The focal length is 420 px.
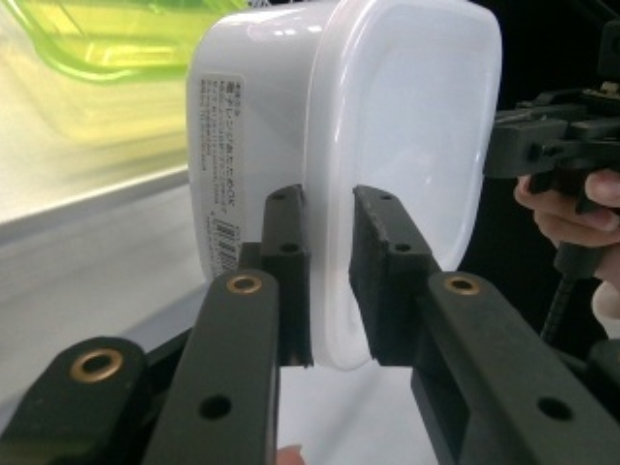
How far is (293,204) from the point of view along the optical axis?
10.3 centimetres

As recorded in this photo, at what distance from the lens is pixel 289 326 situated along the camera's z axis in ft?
0.27

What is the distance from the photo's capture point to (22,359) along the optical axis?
0.30m

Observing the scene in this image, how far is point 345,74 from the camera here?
0.356 ft

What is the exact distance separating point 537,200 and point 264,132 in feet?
0.65

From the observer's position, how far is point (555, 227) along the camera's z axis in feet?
0.86

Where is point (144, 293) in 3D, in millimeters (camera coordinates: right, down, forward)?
(-150, 55, 376)

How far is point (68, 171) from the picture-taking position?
18.8 centimetres

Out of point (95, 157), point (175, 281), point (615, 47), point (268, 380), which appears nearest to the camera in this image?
point (268, 380)

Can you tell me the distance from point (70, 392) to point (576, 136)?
222 millimetres

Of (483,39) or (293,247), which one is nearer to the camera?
(293,247)

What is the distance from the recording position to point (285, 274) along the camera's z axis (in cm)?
8.1

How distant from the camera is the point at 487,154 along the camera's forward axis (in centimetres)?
19.4

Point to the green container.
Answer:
[113, 37]

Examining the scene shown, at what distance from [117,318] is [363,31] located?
32.3 cm

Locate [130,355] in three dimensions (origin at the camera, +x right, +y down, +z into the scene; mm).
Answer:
(-26, 18, 60)

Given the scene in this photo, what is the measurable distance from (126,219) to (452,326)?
406 millimetres

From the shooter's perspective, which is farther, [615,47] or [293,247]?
[615,47]

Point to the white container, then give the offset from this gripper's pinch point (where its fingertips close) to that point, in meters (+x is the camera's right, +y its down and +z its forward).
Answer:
[345, 146], offset (0.007, -0.019, 0.006)
